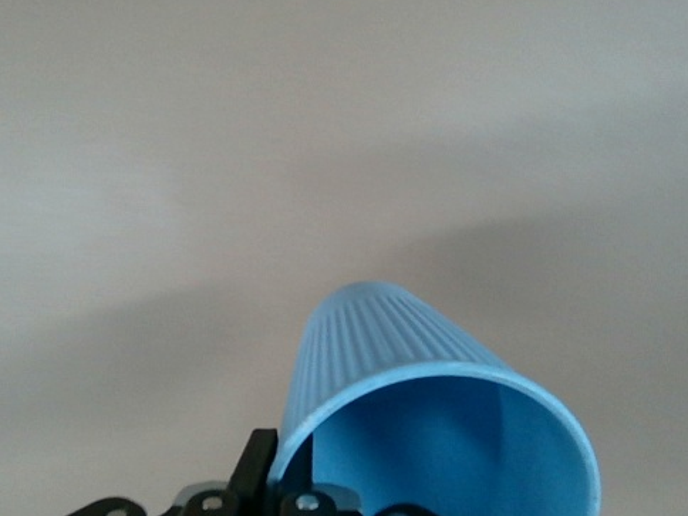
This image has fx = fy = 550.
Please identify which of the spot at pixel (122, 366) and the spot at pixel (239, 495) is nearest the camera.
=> The spot at pixel (239, 495)
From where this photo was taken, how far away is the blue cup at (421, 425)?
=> 224 mm
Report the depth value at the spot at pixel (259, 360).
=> 388 mm
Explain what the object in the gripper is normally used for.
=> It is normally used for holding drinks.
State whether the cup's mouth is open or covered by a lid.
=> Open, with no lid
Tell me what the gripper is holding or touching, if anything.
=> The gripper is holding a blue cup with a ribbed outside.
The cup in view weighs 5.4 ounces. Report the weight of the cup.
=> The cup weighs 5.4 ounces.
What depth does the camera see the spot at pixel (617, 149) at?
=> 404 mm
